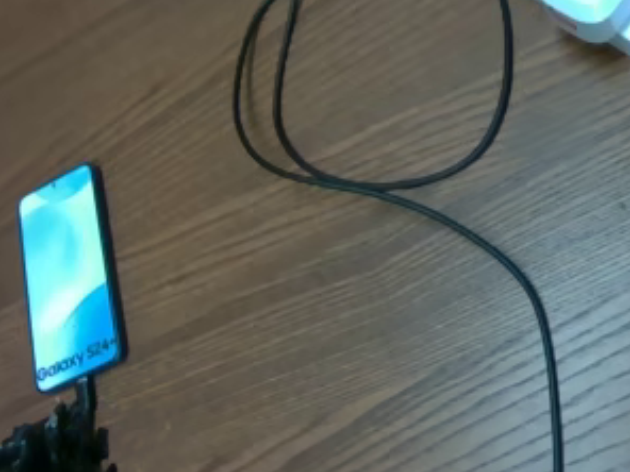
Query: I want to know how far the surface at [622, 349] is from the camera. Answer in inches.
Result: 13.9 inches
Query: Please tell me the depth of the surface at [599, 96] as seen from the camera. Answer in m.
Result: 0.386 meters
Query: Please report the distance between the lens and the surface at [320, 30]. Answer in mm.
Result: 497 millimeters
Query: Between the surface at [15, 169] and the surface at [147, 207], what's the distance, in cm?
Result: 14.7 centimeters
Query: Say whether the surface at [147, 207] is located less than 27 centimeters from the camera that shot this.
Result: nope
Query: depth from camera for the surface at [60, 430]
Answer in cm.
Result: 9.3 centimeters
